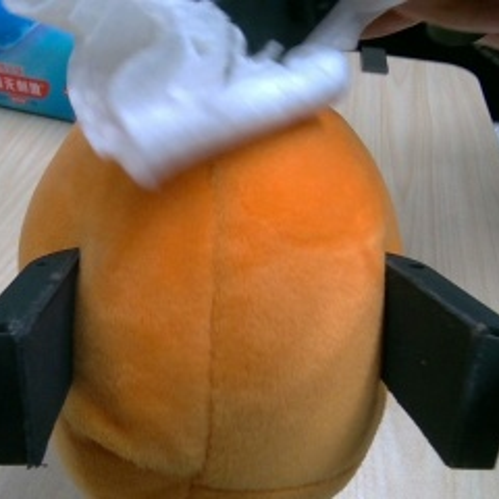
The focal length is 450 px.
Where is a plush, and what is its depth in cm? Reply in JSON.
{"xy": [223, 406], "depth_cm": 7.0}
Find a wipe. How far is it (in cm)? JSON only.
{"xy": [175, 96], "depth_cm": 7.4}
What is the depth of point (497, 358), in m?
0.07
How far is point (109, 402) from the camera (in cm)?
7.6
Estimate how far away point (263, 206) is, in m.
0.07
